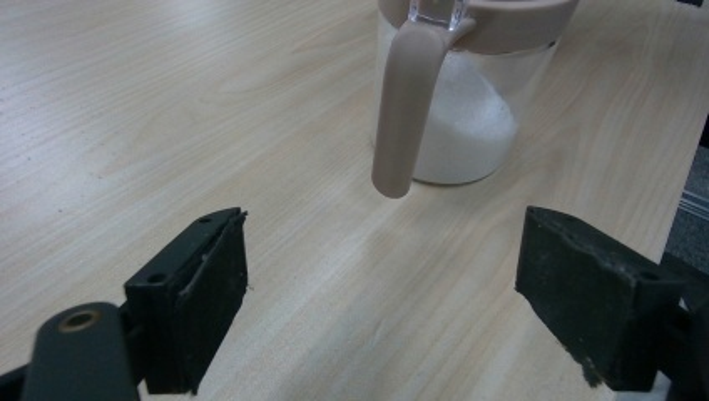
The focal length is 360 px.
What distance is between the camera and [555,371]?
137 millimetres

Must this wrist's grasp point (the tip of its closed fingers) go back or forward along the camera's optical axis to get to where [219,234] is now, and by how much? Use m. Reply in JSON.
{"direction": "back", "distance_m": 0.030}

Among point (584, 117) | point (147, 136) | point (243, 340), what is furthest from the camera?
point (584, 117)

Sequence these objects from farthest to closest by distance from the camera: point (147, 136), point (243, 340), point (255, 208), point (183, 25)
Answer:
point (183, 25) → point (147, 136) → point (255, 208) → point (243, 340)

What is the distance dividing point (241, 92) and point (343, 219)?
0.127 meters

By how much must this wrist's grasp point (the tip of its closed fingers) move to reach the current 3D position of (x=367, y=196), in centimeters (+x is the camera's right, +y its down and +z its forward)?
(-0.3, -1.0, 7.6)

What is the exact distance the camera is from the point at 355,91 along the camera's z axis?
0.251 m

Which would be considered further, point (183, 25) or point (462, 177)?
point (183, 25)

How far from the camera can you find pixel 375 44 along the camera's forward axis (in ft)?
0.970

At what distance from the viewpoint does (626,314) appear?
64 mm

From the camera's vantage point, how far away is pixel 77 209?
17.8 cm

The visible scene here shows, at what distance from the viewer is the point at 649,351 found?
0.064 metres

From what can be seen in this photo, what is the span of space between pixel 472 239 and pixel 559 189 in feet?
0.211

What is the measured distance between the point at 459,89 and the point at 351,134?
83 mm

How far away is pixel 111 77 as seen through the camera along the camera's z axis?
251 mm

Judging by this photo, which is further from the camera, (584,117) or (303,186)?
(584,117)

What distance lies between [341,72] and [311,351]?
197mm

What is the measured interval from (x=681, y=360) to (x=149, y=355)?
92 millimetres

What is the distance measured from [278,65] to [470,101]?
16.5 cm

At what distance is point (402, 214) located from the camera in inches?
7.20

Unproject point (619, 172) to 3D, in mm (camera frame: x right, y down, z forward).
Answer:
(152, -16, 207)

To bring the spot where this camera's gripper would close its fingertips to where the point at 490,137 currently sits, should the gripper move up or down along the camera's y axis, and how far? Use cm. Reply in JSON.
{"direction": "up", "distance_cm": 3.8}

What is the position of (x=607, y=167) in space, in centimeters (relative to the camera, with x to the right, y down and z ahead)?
(14.7, -1.9, 20.9)

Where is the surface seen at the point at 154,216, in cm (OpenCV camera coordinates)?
(-9.8, 0.8, 17.7)

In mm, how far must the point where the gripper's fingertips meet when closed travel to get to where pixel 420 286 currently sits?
57

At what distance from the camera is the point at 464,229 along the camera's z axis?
17.8 cm

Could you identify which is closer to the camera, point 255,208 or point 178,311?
point 178,311
